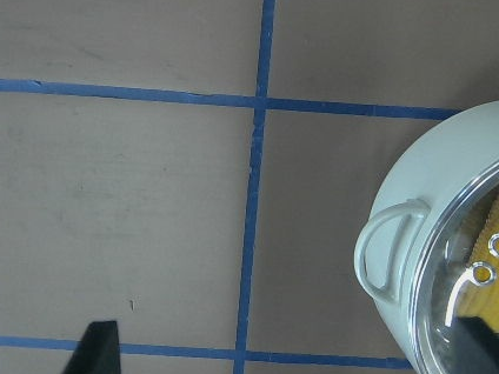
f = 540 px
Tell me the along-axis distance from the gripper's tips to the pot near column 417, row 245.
about 0.188 m
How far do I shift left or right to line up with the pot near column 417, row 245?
0.103 m to the right
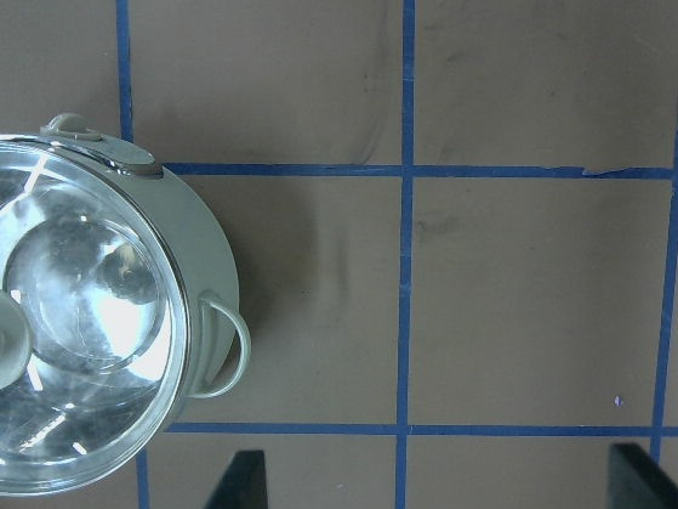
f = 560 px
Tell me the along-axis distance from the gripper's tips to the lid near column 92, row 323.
about 0.297 m
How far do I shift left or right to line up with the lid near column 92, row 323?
0.257 m to the left
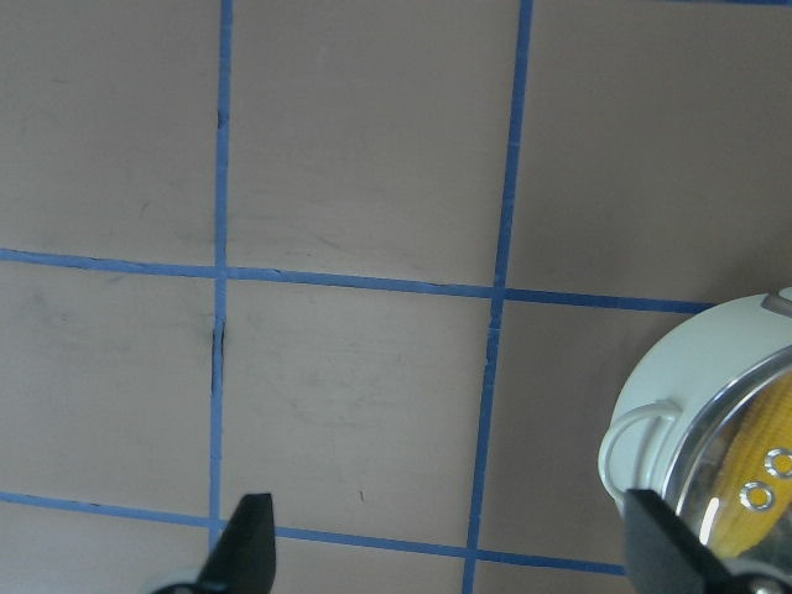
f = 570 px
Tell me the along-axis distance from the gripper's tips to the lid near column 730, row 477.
about 0.240 m
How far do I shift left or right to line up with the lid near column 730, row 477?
0.225 m to the right
